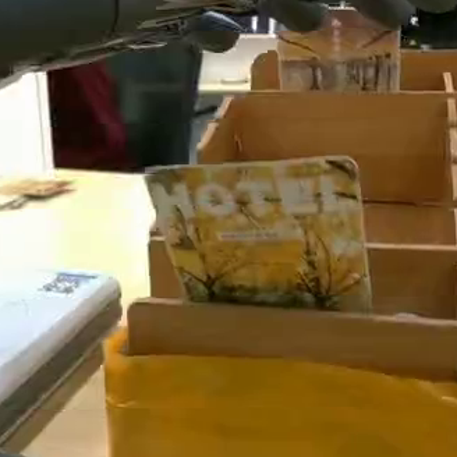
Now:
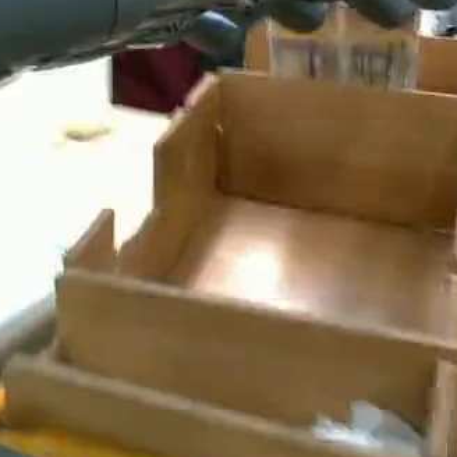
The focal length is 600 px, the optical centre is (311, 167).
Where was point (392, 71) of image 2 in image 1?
[379, 78]
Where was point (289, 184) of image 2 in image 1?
hidden
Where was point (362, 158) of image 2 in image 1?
[362, 149]
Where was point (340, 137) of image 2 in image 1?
[342, 134]
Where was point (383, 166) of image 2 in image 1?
[380, 154]
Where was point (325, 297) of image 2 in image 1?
hidden
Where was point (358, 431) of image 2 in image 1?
hidden
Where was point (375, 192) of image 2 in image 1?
[375, 178]
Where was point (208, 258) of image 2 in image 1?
hidden
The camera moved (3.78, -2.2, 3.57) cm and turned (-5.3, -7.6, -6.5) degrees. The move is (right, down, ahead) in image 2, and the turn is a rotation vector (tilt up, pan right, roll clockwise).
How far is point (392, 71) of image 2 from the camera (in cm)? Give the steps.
Same point in image 1: (379, 78)
Lens distortion: small
Corrected for the turn = (379, 78) rotated by (5.3, 7.6, 6.5) degrees = (477, 31)
Shift in x = 477 − 392 = 85 px
Pixels from centre = 477 − 311 = 166 px
Depth = (focal length × move right − pixels from centre × move ahead) ÷ shift = (600 × 3.78 − 166 × 3.57) ÷ 85 = (2268 − 592.62) ÷ 85 = 1675.38 ÷ 85 = 19.7 cm
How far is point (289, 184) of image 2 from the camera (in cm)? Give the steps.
Same point in image 1: hidden, so can't triangulate
Depth by eye ≈ 21.4 cm
